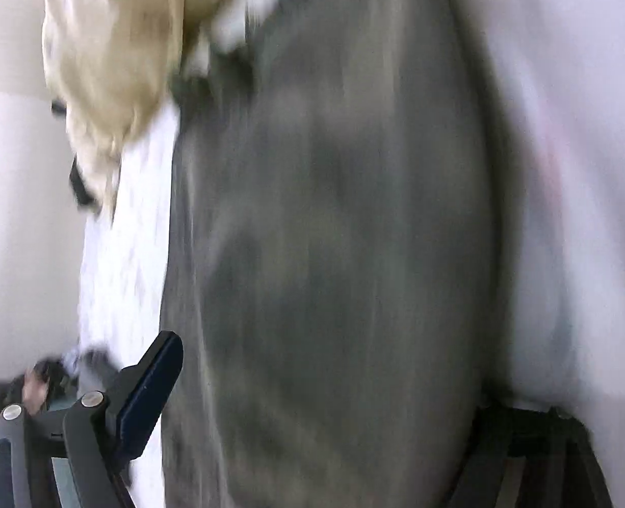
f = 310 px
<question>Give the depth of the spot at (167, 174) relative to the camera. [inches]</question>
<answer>approximately 12.9 inches</answer>
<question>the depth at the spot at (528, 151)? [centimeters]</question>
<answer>approximately 9.3 centimeters</answer>
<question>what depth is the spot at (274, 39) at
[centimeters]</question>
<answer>approximately 19.1 centimeters</answer>
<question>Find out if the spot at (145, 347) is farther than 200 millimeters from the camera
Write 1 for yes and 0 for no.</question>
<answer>1</answer>
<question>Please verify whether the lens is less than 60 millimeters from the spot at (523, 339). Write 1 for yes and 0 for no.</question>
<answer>0</answer>
